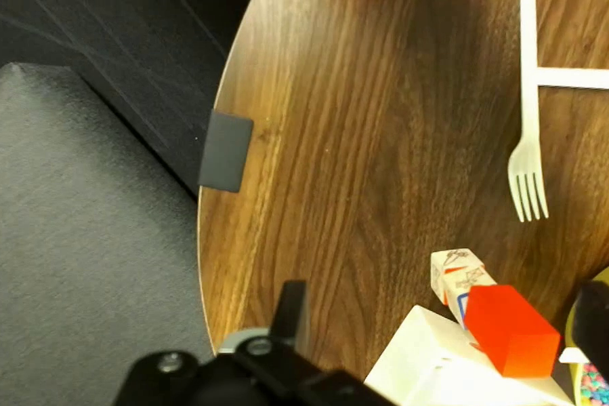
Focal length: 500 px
Question: Would the orange block seen at (516, 336) get closer to the centre if the camera's view shifted left?
Answer: no

Question: To keep the orange block seen at (516, 336) in the shot while discarding one half, left or right, which half goes?
Answer: left

